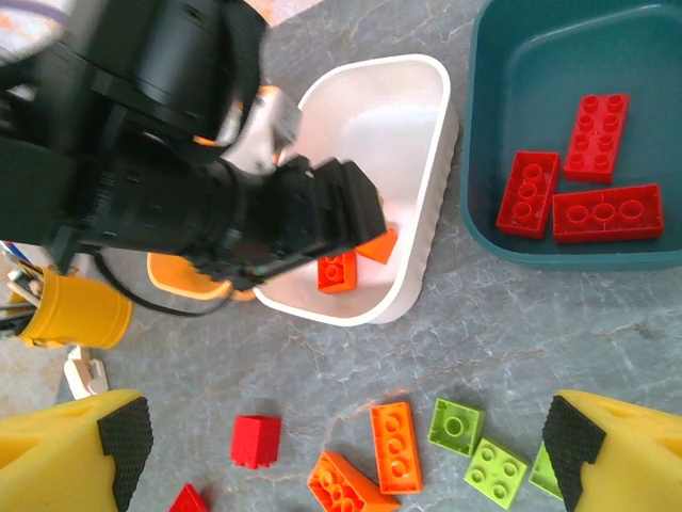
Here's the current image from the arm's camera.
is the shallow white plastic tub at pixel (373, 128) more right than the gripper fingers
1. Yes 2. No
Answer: 1
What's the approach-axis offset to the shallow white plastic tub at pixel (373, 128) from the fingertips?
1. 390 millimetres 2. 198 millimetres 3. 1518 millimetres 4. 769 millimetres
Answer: 1
